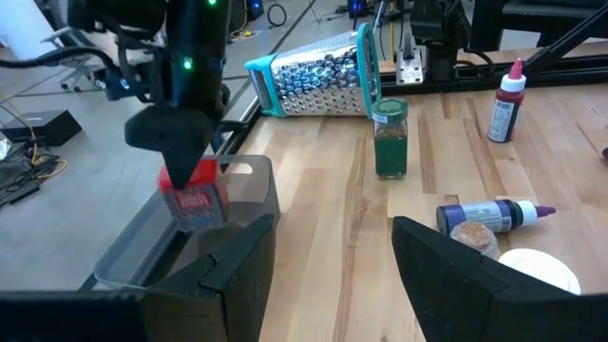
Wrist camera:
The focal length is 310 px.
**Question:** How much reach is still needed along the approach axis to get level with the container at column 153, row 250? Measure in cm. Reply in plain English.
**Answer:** About 22.3 cm, forward only.

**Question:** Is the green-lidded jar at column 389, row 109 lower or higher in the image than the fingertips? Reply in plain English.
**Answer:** The green-lidded jar at column 389, row 109 is higher in the image.

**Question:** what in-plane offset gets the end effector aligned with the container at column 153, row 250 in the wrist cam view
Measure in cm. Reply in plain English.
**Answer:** Needs 19.8 cm to the left and 16.0 cm down to point at the container at column 153, row 250.

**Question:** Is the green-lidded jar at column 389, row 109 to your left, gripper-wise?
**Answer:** nope

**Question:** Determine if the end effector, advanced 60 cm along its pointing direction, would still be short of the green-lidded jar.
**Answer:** nope

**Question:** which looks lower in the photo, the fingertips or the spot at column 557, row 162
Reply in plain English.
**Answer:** In the photo, the fingertips appear lower than the spot at column 557, row 162.

